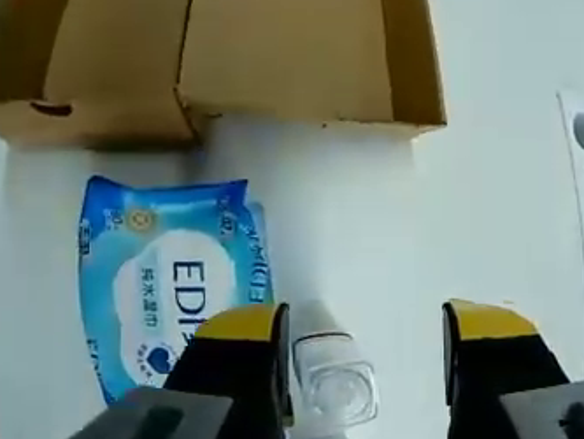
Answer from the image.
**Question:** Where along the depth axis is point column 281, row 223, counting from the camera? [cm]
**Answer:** 25 cm

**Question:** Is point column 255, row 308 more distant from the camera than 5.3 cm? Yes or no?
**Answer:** Yes

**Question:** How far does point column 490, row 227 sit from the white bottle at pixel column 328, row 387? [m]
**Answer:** 0.19 m

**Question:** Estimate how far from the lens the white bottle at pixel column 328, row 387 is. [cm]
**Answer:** 13 cm

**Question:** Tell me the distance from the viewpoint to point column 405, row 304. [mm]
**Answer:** 248 mm

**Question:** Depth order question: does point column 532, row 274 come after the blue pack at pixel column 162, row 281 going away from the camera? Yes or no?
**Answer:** Yes

